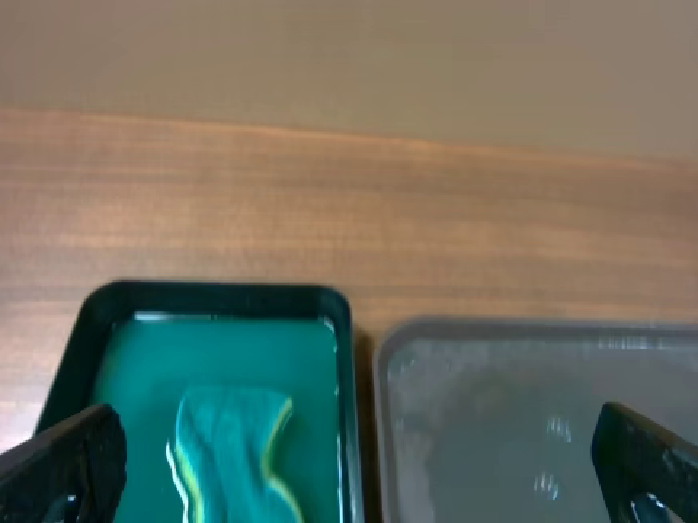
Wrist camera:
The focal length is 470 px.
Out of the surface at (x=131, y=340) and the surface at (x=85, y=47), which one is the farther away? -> the surface at (x=85, y=47)
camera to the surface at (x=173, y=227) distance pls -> around 42.9 cm
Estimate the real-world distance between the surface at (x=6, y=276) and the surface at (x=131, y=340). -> around 12.6 cm
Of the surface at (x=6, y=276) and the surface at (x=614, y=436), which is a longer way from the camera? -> the surface at (x=6, y=276)
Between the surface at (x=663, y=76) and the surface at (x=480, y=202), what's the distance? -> around 24.4 cm
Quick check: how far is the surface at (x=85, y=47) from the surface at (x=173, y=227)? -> around 21.0 cm
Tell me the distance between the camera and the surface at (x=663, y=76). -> around 49.5 cm
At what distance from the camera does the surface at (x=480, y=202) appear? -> around 49.2 cm
